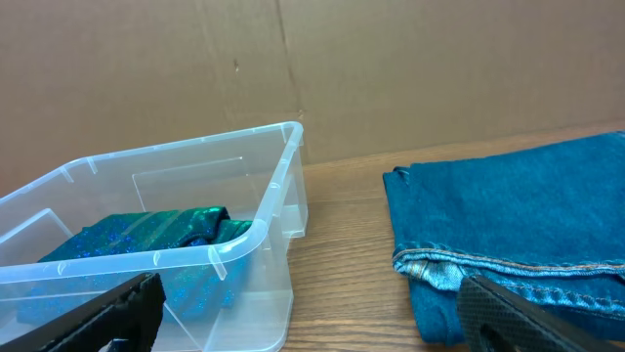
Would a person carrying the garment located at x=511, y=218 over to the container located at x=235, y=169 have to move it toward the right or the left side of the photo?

left

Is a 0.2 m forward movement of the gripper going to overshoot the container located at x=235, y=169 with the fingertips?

no

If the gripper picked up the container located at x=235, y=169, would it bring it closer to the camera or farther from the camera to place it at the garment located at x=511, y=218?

closer

